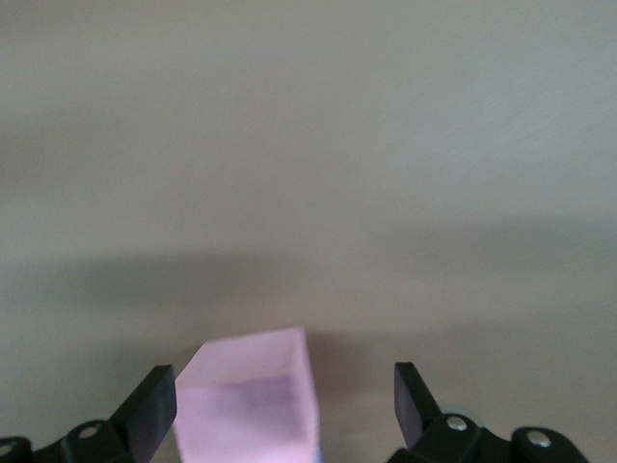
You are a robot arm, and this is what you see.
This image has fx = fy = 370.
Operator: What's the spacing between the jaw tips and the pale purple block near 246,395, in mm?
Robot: 20
